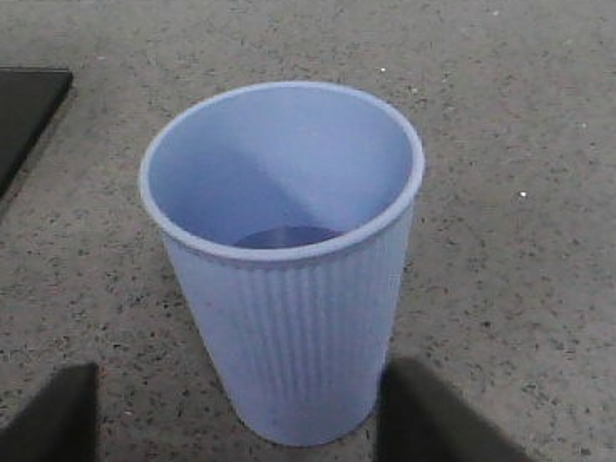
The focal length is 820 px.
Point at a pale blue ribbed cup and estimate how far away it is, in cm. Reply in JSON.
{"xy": [280, 186], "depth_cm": 28.6}
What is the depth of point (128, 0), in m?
0.562
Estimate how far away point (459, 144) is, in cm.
40.6
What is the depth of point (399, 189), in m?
0.242
